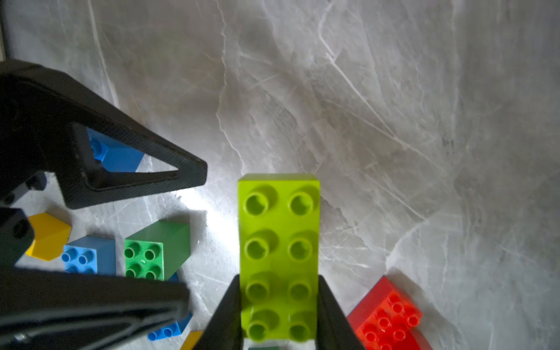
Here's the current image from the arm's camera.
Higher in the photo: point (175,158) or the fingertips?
Point (175,158) is higher in the photo.

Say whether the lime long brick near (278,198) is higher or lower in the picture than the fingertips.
In the picture, the lime long brick near (278,198) appears higher than the fingertips.

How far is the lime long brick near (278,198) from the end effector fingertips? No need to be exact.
Looks like 2 inches.

